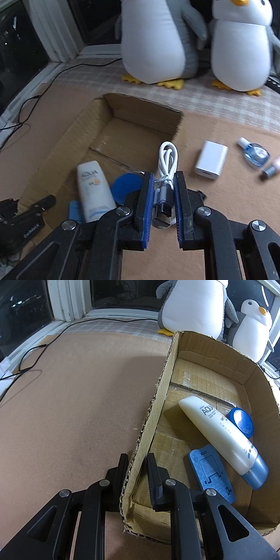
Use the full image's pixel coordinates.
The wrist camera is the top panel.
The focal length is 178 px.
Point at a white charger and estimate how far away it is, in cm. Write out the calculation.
Position in the image: (210, 164)
Endpoints: (205, 177), (216, 143)
Size in pixels = √((216 − 205)² + (177 − 143)²) = 36 px
Physical size ≈ 5.2 cm
Distance = focal length × physical size / size in pixels = 178 × 5.2 / 36 = 25.7 cm
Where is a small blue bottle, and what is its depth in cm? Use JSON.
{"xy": [254, 154], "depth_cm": 23.8}
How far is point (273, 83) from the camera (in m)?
0.328
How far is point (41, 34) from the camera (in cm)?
46.3
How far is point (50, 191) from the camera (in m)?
0.243
